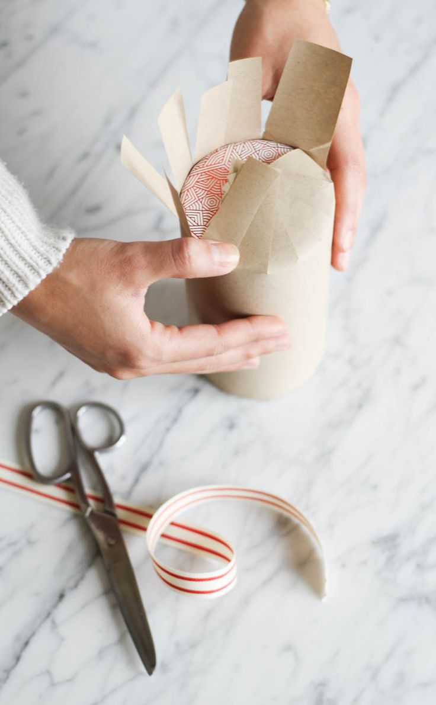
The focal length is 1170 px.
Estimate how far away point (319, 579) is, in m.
0.80
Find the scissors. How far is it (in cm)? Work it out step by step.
Position in the image: (99, 518)
Edges: (53, 401), (152, 672)
Apparent size = sqrt((152 - 53)^2 + (672 - 401)^2) = 289 px
Real size ≈ 20.0 cm
Distance from the camera = focal length * real size / apparent size = 1170 * 20.0 / 289 = 81.0 cm
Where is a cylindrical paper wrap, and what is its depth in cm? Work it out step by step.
Position in the image: (267, 260)
Edges: (257, 140), (278, 393)
Apparent size = sqrt((278 - 257)^2 + (393 - 140)^2) = 254 px
Real size ≈ 16.4 cm
Distance from the camera = focal length * real size / apparent size = 1170 * 16.4 / 254 = 75.5 cm
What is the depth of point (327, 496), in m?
0.83
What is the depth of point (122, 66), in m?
1.04
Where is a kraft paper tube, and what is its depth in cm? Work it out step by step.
Position in the image: (259, 203)
Edges: (257, 59), (265, 397)
Apparent size = sqrt((265 - 257)^2 + (397 - 59)^2) = 338 px
Real size ≈ 21.7 cm
Distance from the camera = focal length * real size / apparent size = 1170 * 21.7 / 338 = 75.1 cm
